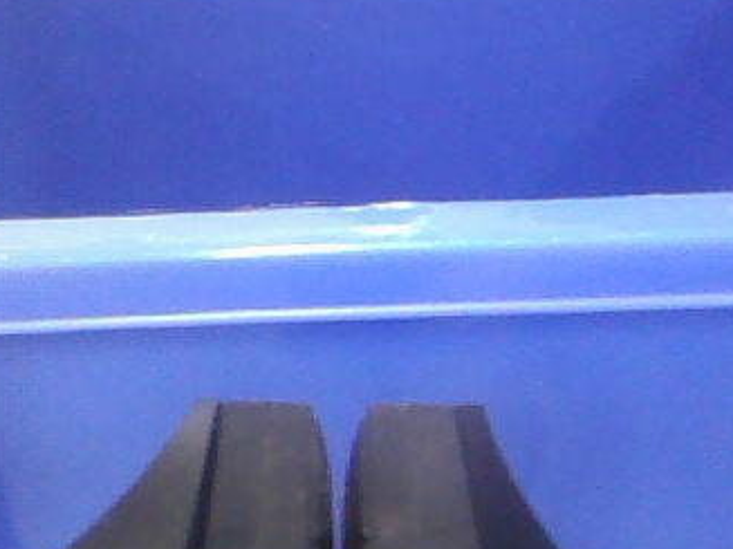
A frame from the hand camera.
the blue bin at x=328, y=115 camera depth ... 524mm.
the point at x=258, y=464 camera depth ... 110mm.
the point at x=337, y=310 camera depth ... 194mm.
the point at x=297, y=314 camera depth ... 194mm.
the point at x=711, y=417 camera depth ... 228mm.
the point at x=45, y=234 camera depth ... 193mm.
